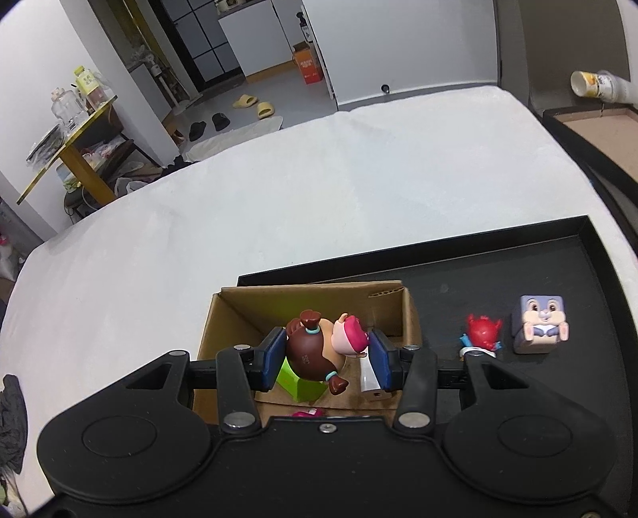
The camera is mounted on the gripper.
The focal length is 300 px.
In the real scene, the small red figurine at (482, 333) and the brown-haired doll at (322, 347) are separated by 0.16 meters, point to point.
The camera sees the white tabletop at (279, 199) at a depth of 0.43 meters.
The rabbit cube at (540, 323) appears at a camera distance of 0.19 meters.
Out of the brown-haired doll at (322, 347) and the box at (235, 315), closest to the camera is the brown-haired doll.
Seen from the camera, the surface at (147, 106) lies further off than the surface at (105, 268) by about 0.86 meters.
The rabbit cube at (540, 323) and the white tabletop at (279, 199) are 0.37 meters apart.
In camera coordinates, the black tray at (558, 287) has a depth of 0.23 meters.
